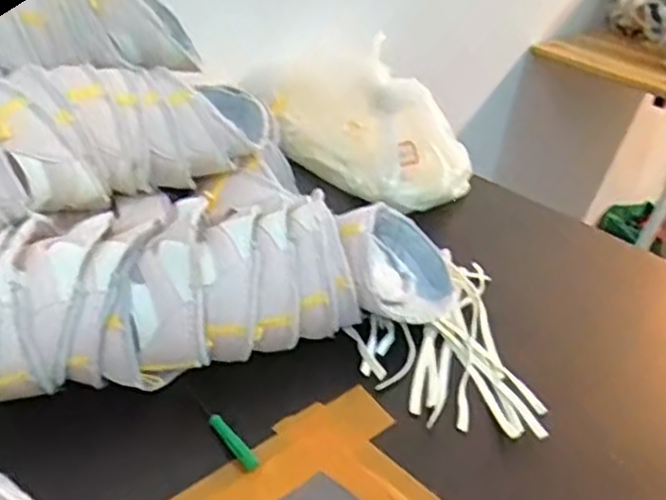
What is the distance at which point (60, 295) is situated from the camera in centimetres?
43.9

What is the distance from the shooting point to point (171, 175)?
0.570 m

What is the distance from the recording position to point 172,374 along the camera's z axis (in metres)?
0.493

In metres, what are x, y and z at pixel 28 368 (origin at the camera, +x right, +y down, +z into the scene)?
(-0.187, 0.073, 0.439)

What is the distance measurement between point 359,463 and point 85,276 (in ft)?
0.701

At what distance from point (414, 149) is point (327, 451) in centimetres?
40.4

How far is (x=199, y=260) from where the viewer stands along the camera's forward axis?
482 mm

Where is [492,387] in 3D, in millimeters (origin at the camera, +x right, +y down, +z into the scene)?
(120, 104, 535)

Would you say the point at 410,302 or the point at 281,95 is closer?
the point at 410,302

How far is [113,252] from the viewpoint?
0.467 m

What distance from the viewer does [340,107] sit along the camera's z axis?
862mm

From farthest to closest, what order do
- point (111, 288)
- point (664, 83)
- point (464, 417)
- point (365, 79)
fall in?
point (664, 83), point (365, 79), point (464, 417), point (111, 288)

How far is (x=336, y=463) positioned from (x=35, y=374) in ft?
0.651

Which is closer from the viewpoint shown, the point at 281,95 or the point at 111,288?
the point at 111,288

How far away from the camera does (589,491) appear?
472 millimetres

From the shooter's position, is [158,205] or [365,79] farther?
[365,79]

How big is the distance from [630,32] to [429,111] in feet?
2.729

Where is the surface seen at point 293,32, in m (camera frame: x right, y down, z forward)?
(-0.082, -0.456, 1.493)

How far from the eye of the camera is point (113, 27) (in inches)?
22.73

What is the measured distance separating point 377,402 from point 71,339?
0.707 feet

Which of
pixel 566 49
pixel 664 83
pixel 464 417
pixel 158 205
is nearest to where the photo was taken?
pixel 464 417

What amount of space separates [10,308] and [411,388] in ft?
0.916

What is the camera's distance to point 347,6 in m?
1.431
